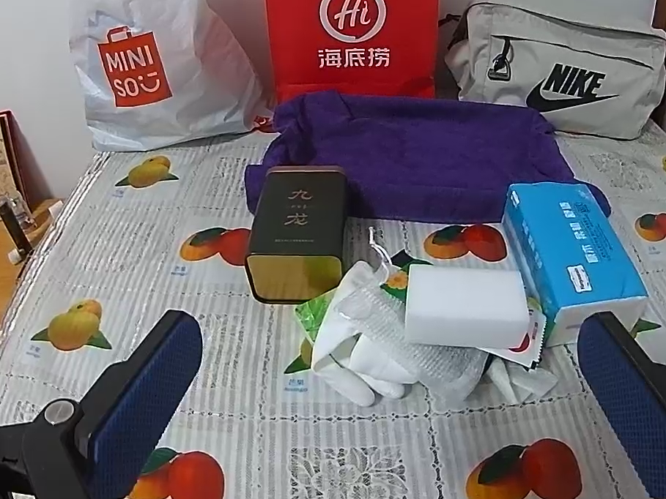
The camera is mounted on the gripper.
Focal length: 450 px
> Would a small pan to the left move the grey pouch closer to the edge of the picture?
Yes
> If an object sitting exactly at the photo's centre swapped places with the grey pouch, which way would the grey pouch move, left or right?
Left
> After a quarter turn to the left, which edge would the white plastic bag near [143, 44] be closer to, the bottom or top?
Bottom
